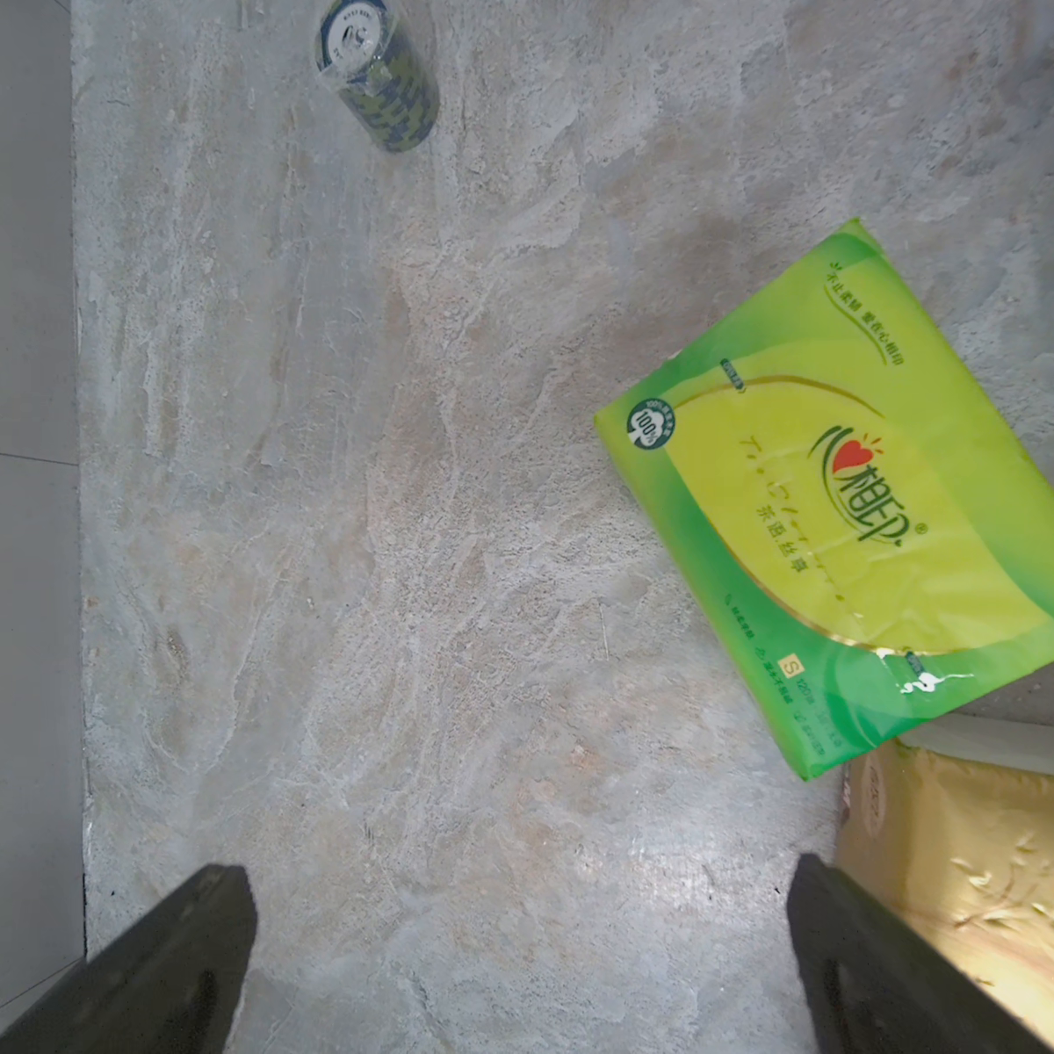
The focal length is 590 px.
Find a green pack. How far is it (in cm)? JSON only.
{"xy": [894, 573], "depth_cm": 16.6}
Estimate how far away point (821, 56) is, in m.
0.232
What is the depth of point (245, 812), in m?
0.318
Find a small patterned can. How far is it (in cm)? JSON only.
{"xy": [373, 68], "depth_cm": 24.4}
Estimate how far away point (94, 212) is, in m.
0.355
